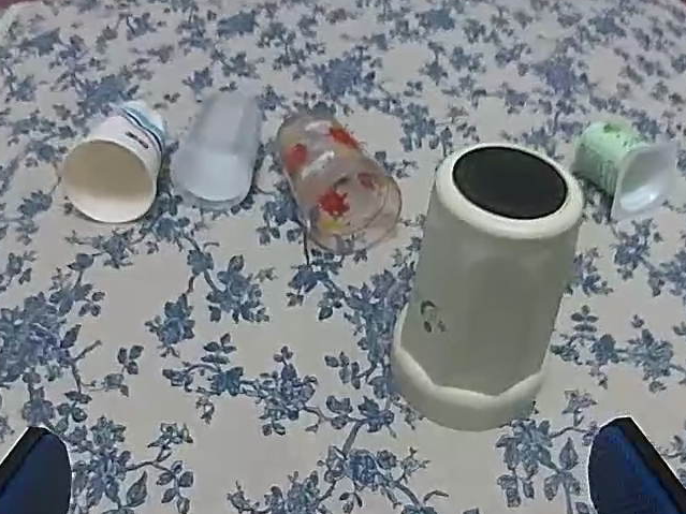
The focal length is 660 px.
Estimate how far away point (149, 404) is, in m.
0.35
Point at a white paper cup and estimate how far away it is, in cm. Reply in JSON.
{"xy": [108, 172], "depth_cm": 45.0}
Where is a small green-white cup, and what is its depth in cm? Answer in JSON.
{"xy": [628, 167], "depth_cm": 45.8}
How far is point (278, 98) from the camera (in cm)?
60.1
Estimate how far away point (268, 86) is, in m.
0.62
